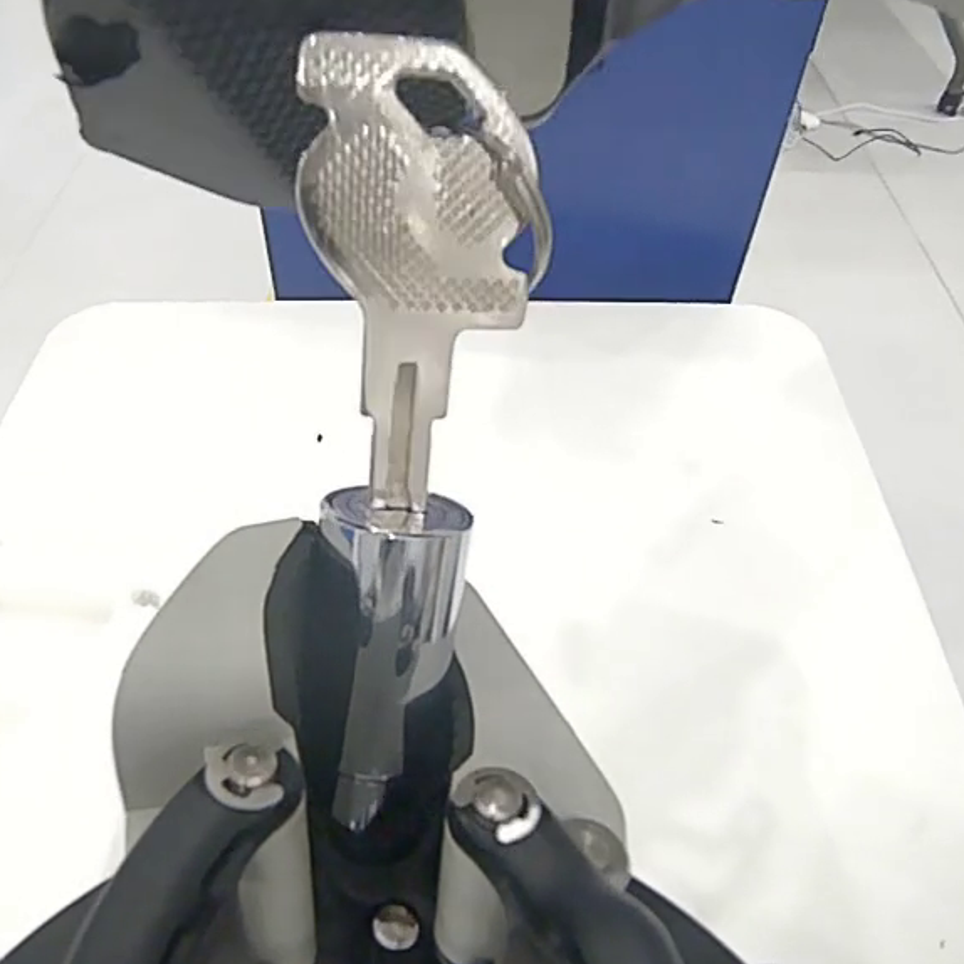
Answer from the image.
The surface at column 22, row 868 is 1.3 in above the table.
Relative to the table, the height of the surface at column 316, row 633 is 11.2 in.
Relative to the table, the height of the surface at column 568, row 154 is 3.8 in.
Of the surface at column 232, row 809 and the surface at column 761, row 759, the surface at column 761, row 759 is lower.
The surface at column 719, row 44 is 6.7 in above the table.
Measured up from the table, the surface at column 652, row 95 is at 5.4 in.
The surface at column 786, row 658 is 0.0 in above the table.
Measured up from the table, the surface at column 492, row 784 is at 11.4 in.
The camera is 14.7 in above the table.
